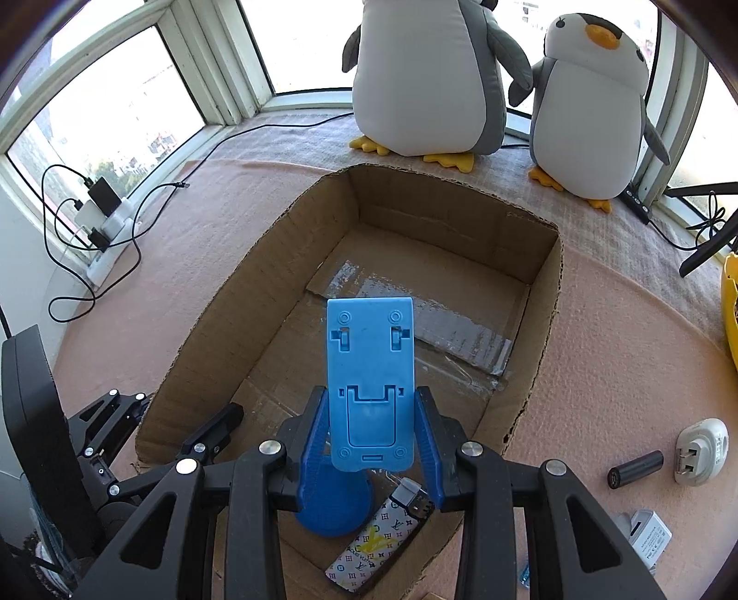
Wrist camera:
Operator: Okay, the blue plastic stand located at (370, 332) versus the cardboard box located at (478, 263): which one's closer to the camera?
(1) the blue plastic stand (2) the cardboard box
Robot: (1) the blue plastic stand
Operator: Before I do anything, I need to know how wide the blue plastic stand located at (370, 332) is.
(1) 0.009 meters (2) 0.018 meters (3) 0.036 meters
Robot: (3) 0.036 meters
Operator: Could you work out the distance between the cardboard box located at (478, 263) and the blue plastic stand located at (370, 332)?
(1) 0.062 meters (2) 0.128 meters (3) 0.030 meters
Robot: (2) 0.128 meters
